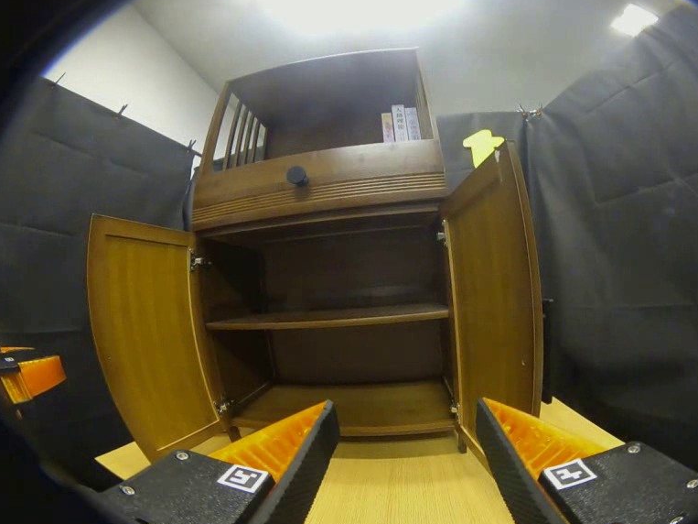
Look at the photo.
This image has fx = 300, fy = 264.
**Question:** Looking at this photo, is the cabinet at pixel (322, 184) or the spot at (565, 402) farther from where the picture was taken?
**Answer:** spot at (565, 402)

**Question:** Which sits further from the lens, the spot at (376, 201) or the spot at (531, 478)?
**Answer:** spot at (376, 201)

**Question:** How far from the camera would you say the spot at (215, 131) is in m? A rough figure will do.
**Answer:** 0.67

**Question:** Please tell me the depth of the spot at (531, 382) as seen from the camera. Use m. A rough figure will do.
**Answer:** 0.23

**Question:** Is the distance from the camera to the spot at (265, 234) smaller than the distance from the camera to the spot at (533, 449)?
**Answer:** No

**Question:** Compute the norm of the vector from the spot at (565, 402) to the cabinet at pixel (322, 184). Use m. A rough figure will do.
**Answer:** 1.13

